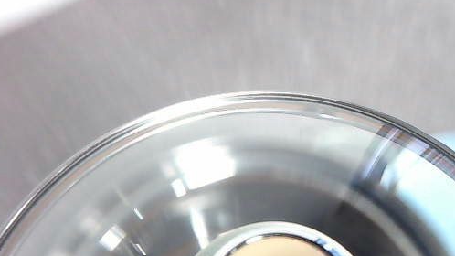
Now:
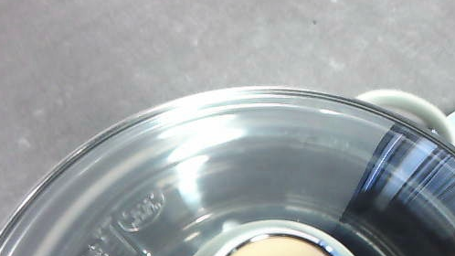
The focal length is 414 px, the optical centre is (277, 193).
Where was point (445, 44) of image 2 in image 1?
[400, 93]
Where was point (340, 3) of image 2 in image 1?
[311, 59]
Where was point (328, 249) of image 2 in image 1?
moved
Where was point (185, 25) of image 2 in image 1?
[177, 77]
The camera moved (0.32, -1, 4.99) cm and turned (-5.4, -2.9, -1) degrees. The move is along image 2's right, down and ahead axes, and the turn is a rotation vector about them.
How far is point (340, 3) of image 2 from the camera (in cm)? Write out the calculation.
Match in image 1: (311, 59)
Lens distortion: small
Corrected for the turn = (311, 59) rotated by (5.4, 2.9, 1) degrees = (337, 14)
Disparity in y = 14 - 3 = 11 px
Pixels from centre = 14 - 193 = -179 px
Depth = (focal length × move down - pixels from centre × move ahead) / disparity = (414 × (-1) - (-179) × 4.99) / 11 = (-414 - (-893.21)) / 11 = 479.21 / 11 = 43.6 cm
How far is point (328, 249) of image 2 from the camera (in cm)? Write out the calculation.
Match in image 1: it moved, so can't triangulate
Depth ≈ 10.7 cm
